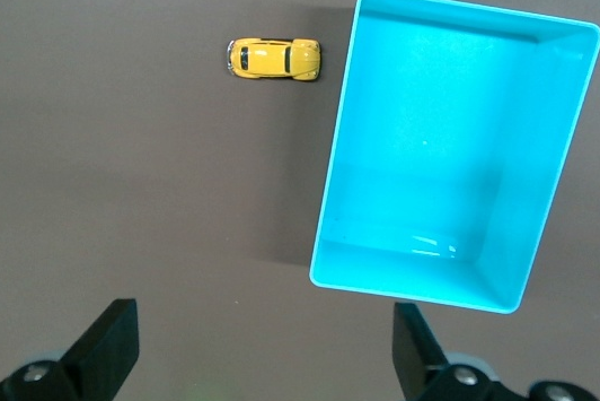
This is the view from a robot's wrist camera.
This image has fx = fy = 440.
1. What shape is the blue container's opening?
Rectangular with rounded corners
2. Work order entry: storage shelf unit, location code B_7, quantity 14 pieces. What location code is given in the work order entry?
B_7
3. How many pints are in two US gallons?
There are 16 US pints in two US gallons.
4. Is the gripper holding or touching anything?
No, the gripper's fingers are open and there is nothing between them.
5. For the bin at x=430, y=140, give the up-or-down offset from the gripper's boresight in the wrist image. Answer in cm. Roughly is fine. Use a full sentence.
In the eye-in-hand camera, the up/down gap between the gripper's aim and the bin at x=430, y=140 is 3cm up.
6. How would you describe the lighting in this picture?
The lighting is fairly dim and soft, with gentle shadows on the surface.
